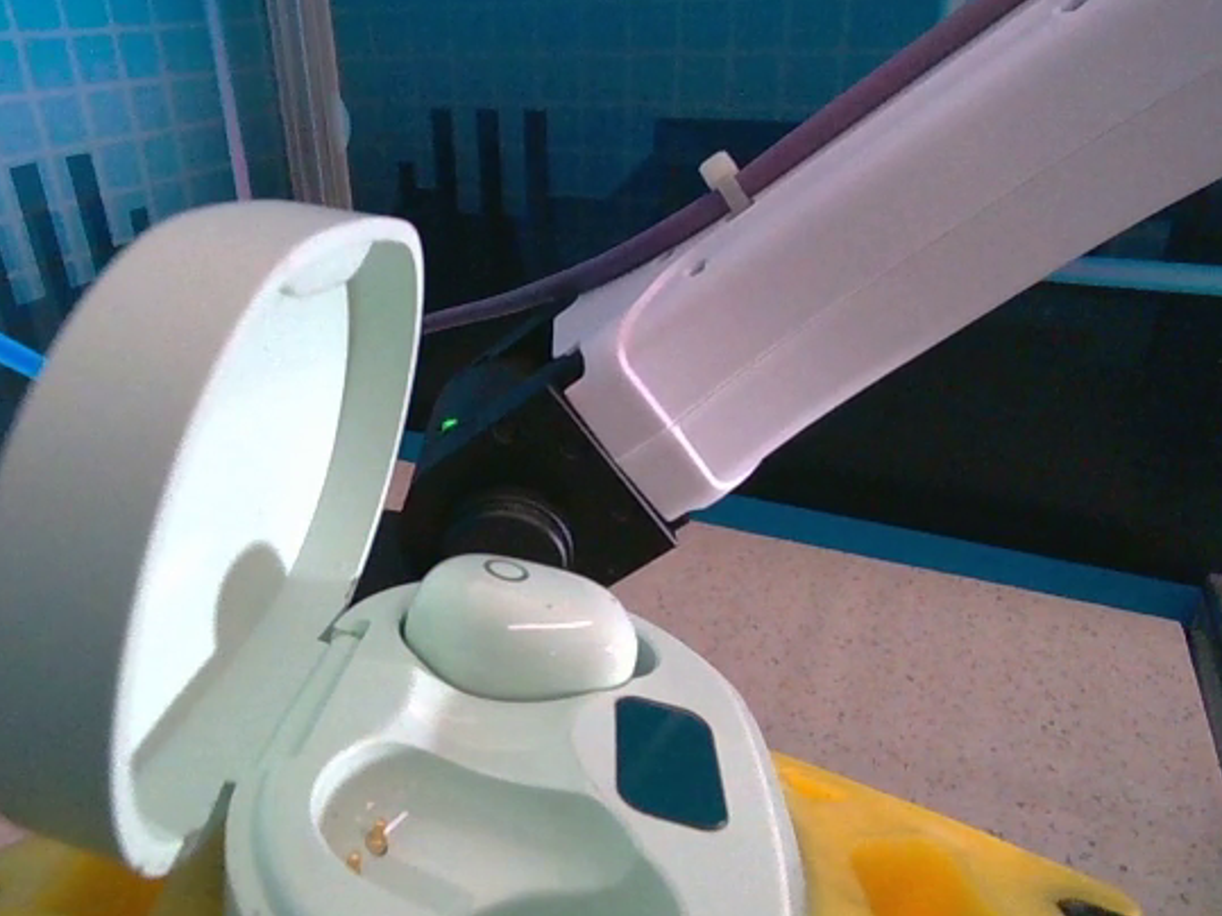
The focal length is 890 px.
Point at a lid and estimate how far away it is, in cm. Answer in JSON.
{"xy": [96, 747], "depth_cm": 4.2}
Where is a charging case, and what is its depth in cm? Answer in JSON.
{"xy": [445, 851], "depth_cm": 5.9}
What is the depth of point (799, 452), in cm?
71.0
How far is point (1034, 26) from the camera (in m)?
0.184
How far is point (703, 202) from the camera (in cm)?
22.7
